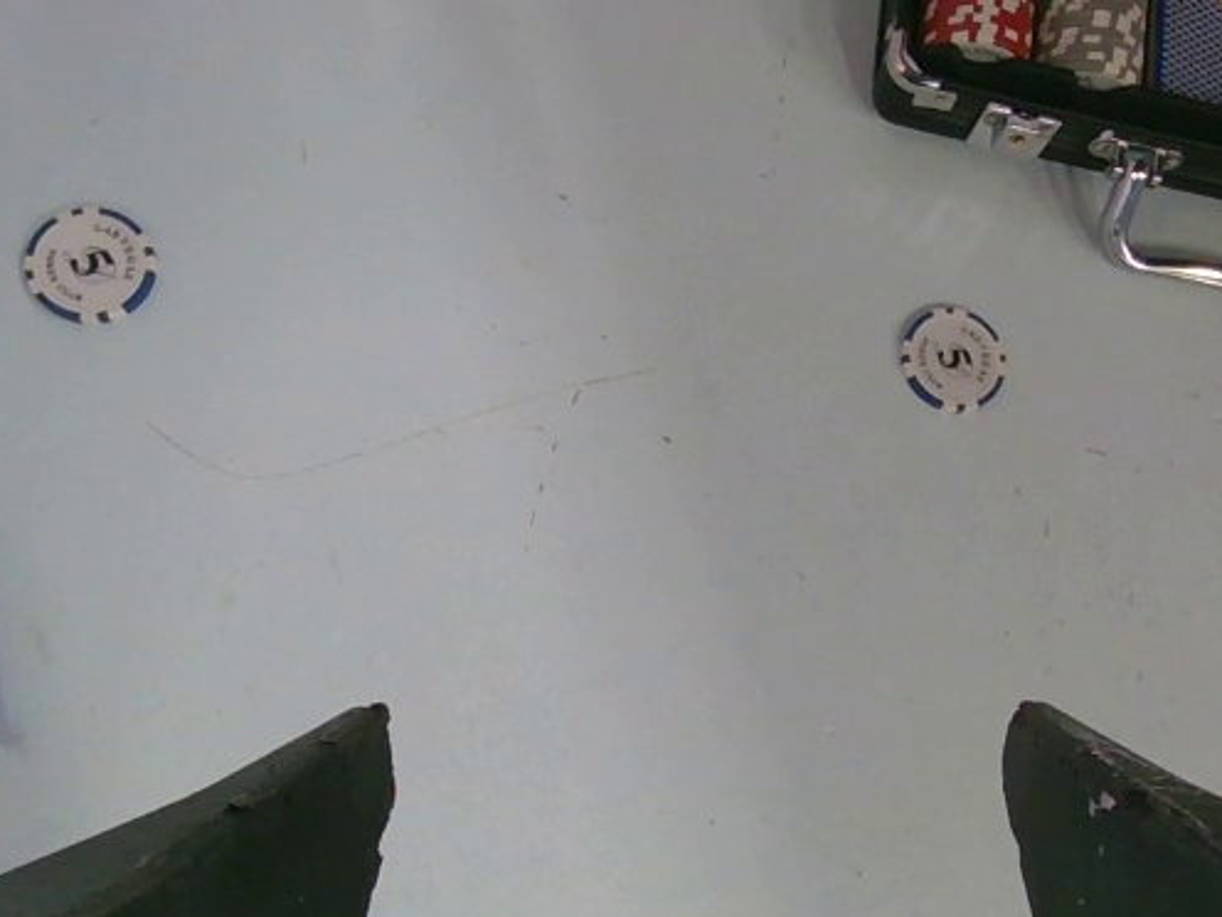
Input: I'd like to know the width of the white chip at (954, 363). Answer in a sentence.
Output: That'd be about 1.6 in.
